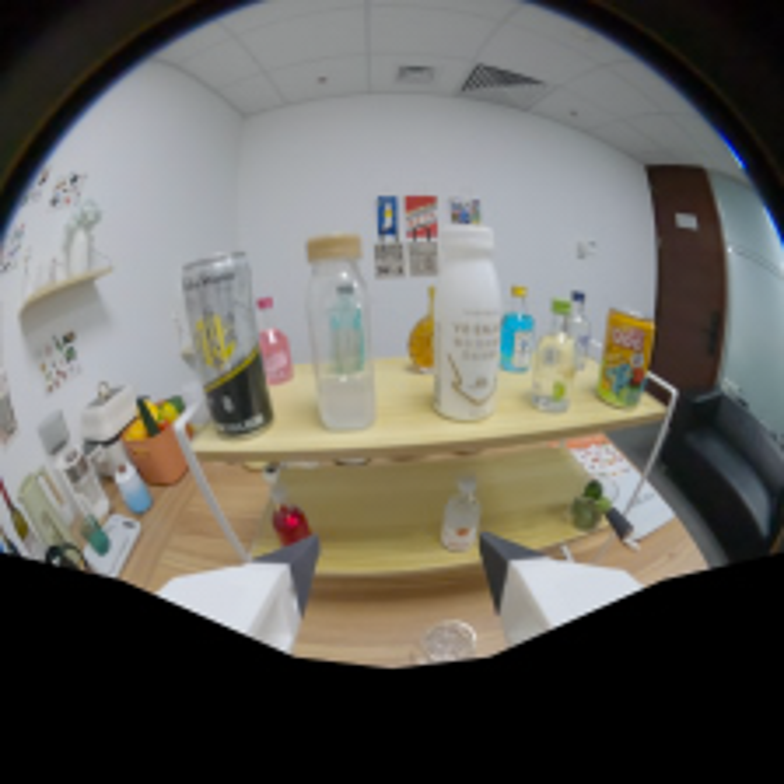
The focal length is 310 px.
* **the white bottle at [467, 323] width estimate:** 4.6 centimeters
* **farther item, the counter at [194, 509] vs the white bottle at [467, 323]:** The counter
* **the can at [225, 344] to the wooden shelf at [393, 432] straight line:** 14.1 centimeters
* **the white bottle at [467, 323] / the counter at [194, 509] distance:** 68.9 centimeters
